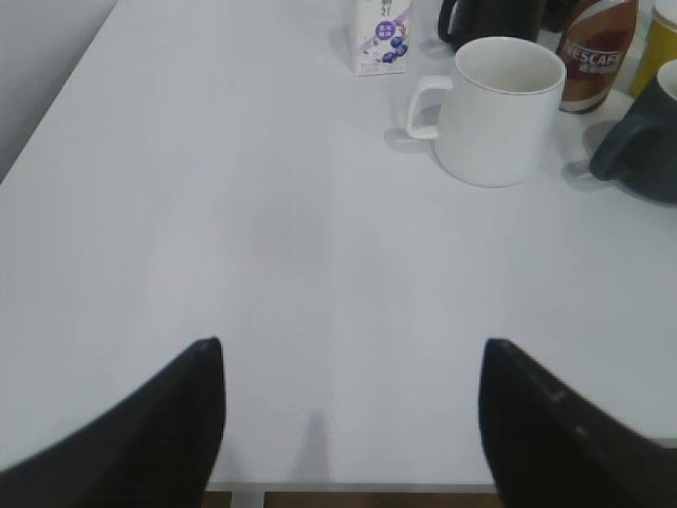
<question>Distance between end-effector fingertips and the white handle? Give it in mm.</question>
<answer>319 mm</answer>
